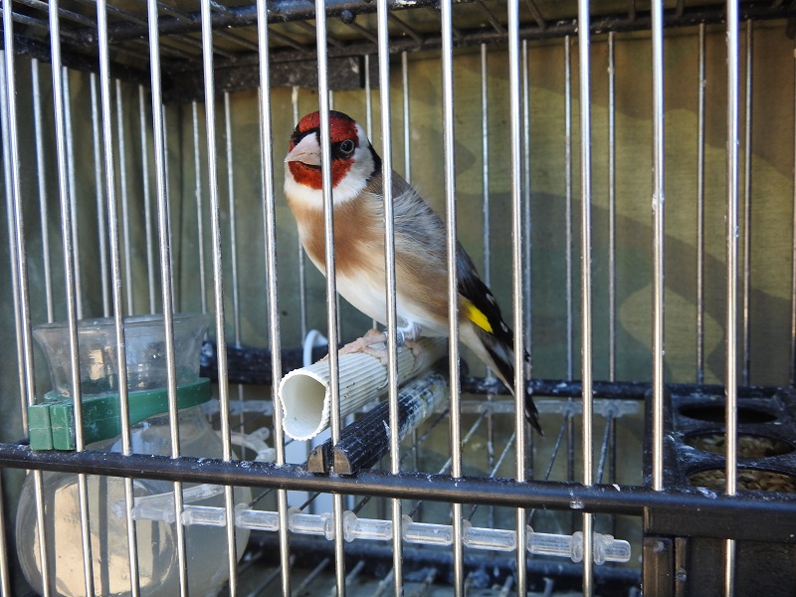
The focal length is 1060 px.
Query: Is the white plastic tube near (354, 384) or the bird near (409, 245) the nearer one?
Result: white plastic tube
Query: Looking at this photo, what's the depth of point (41, 245)? In inches, please. Just the number.
Result: 14.1
Query: Is point (763, 294) or is the green plastic clip near (101, 415) the farther one from the camera?
Result: point (763, 294)
Query: What is the depth value of point (633, 251)? In inches, please. Just the number.
Result: 14.8
Query: At what distance from the camera does point (705, 408) appear? In inches, please. Just the number.
Result: 12.6
